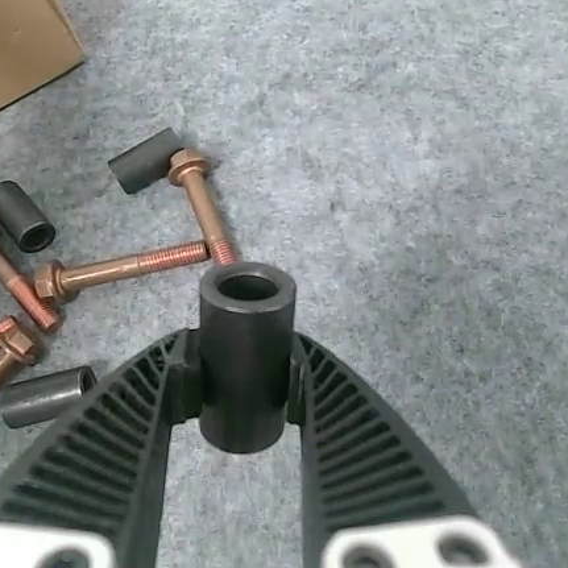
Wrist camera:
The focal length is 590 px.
Out of the black sleeve and the grey bench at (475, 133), which is closer in?
Answer: The black sleeve.
